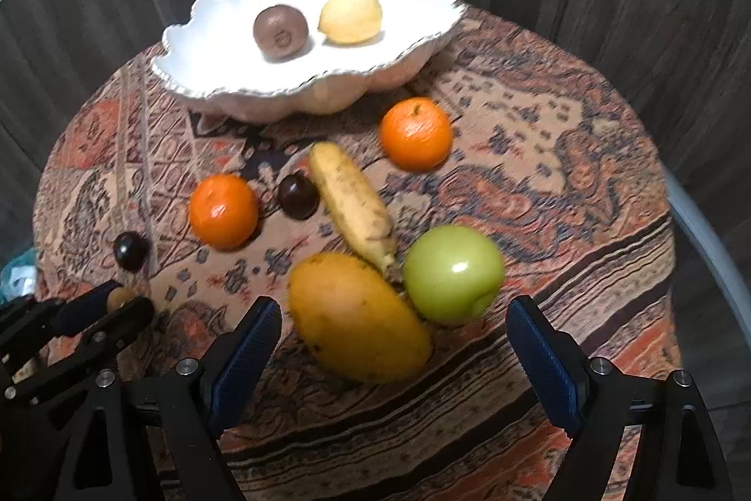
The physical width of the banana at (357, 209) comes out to 3 cm.
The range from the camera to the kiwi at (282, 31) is 25 cm.
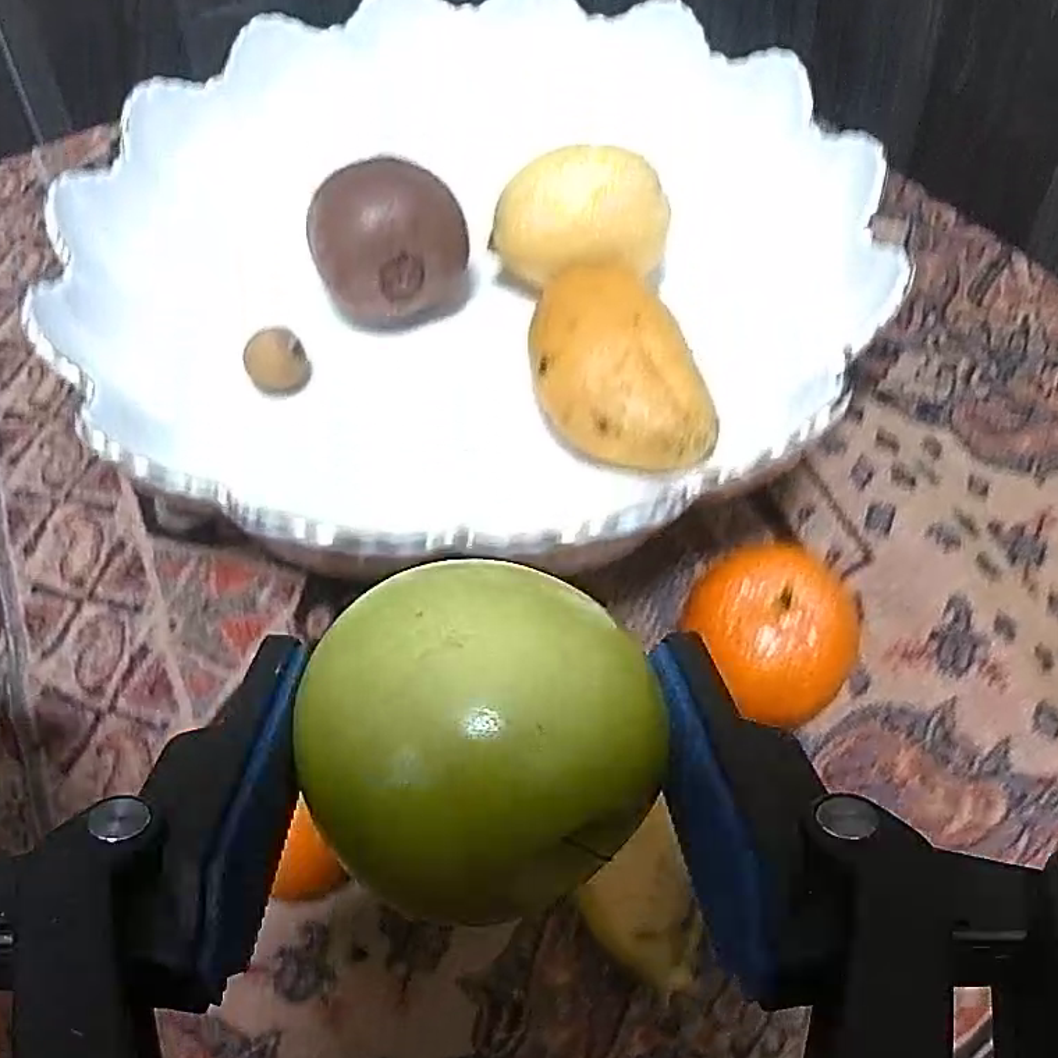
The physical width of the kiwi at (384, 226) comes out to 5 cm.
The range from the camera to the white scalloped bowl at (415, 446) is 27 cm.
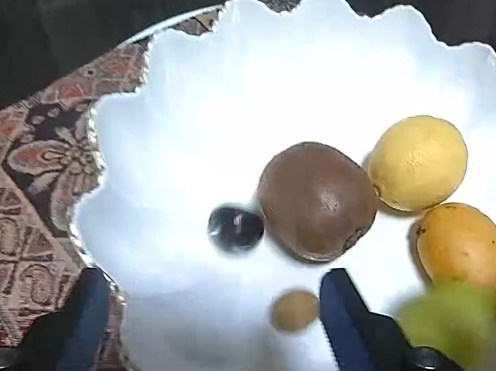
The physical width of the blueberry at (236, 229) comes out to 3 cm.
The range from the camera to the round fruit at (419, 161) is 21 cm.
